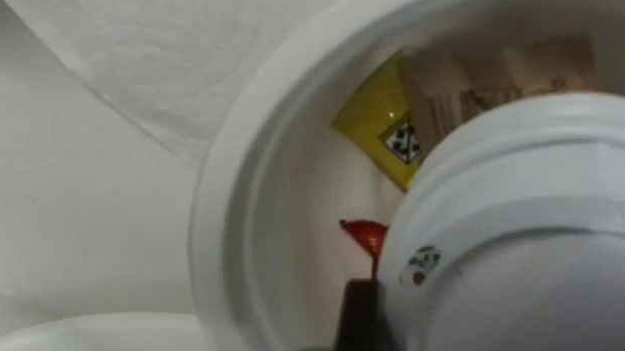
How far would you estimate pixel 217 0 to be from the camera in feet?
0.619

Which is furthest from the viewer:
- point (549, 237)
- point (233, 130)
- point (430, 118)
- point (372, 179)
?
point (372, 179)

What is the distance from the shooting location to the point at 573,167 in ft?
0.443

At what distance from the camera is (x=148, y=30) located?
0.191m

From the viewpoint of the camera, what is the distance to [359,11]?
0.141 meters

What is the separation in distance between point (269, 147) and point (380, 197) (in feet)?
0.190

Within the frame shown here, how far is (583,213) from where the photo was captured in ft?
0.433

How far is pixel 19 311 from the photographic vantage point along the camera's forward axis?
250mm

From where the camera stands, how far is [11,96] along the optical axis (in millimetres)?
216

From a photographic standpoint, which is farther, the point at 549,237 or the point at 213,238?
the point at 213,238

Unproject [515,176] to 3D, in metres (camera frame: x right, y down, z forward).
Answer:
(0.038, 0.000, 0.137)

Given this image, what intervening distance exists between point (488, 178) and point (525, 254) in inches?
0.64

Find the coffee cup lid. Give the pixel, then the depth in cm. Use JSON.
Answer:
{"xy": [564, 336], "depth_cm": 14.3}

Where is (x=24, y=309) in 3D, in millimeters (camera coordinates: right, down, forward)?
(-91, 43, 250)

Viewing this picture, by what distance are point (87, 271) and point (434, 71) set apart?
12.7cm

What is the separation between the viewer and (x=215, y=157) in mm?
159

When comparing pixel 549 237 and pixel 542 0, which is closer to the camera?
pixel 549 237

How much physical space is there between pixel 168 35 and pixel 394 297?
9.0cm
